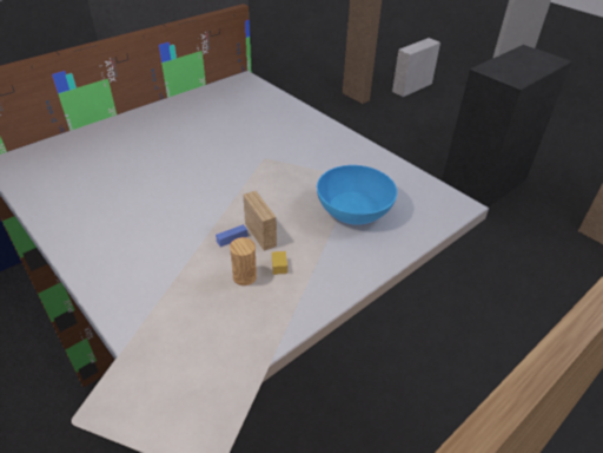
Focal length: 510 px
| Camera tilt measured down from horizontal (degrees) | 42 |
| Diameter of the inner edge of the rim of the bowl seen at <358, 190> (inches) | 5.7 |
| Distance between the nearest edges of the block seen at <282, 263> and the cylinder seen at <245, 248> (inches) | 1.1 |
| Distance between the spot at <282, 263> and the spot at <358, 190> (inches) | 10.3 |
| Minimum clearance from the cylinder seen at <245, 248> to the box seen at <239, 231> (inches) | 2.5 |
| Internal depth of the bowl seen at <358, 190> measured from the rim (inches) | 1.8 |
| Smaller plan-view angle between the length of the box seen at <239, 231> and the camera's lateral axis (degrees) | 31 |
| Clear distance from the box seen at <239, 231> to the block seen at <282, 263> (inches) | 2.8 |
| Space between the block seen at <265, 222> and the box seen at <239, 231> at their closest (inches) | 0.4 |
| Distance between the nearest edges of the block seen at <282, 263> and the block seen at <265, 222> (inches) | 1.0 |
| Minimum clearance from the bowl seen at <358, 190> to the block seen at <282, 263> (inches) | 4.6 |
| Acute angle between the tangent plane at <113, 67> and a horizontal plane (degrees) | 90 |
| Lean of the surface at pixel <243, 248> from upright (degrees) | 89 |
